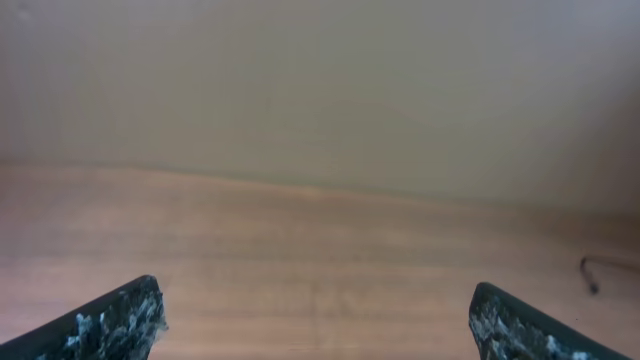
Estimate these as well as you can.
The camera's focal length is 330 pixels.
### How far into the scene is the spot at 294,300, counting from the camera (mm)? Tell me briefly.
367 millimeters.

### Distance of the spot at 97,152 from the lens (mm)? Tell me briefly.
The spot at 97,152 sits about 585 millimeters away.

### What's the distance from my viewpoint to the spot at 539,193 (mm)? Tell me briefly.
The spot at 539,193 sits about 767 millimeters away.

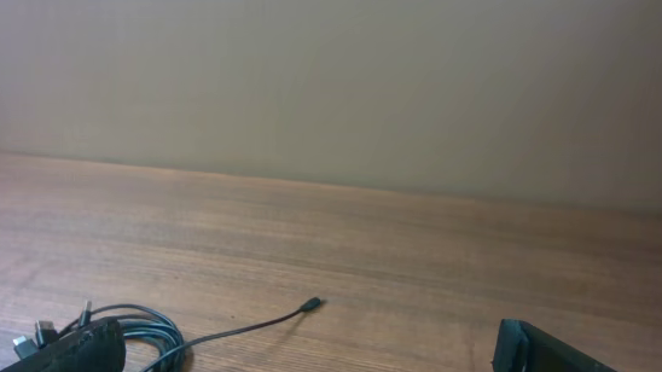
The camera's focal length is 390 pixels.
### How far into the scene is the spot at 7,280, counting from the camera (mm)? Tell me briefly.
389 millimeters.

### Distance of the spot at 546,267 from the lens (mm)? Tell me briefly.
The spot at 546,267 sits about 454 millimeters away.

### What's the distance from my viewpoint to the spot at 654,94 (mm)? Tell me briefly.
The spot at 654,94 sits about 544 millimeters away.

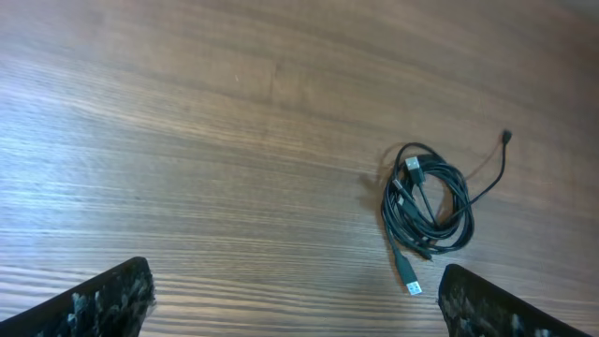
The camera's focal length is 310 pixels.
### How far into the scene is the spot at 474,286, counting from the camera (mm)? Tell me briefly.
79 millimeters.

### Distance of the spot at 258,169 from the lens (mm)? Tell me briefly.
The spot at 258,169 sits about 292 millimeters away.

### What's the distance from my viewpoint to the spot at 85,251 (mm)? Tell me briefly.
The spot at 85,251 sits about 232 millimeters away.

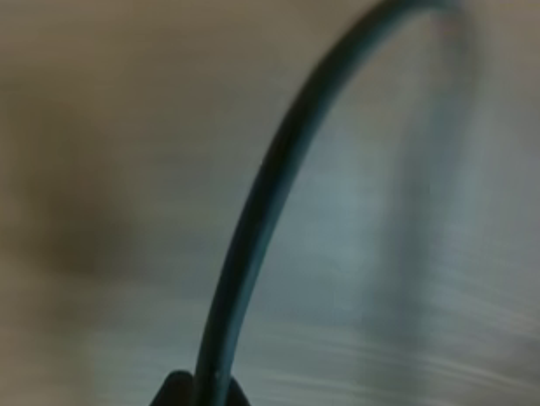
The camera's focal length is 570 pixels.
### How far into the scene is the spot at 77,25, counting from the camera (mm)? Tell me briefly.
92 millimeters.

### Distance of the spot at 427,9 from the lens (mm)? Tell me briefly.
The spot at 427,9 sits about 131 millimeters away.

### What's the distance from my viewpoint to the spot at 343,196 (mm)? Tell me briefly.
The spot at 343,196 sits about 136 millimeters away.

